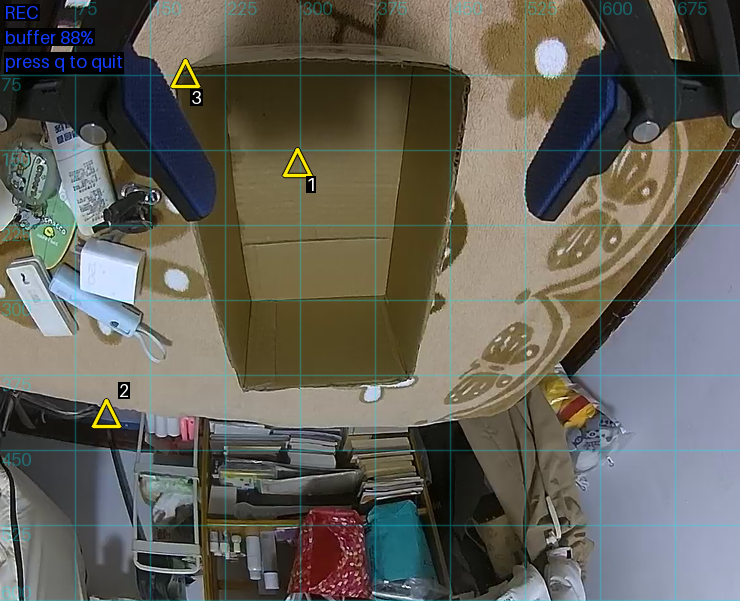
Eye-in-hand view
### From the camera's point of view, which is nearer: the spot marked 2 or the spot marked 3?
spot marked 3

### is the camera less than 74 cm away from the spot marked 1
yes

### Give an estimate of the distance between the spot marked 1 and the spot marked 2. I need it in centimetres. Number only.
135.3

